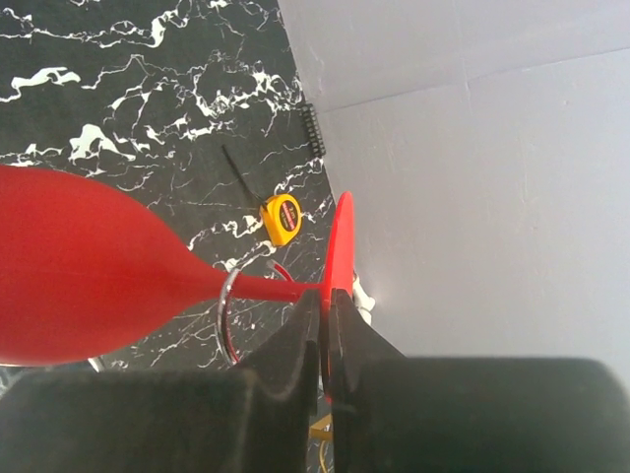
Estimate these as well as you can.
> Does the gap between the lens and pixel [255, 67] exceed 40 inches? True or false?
false
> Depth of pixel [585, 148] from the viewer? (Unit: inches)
Pixel [585, 148] sits about 19.5 inches away.
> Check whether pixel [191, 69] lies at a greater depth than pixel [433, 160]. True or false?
false
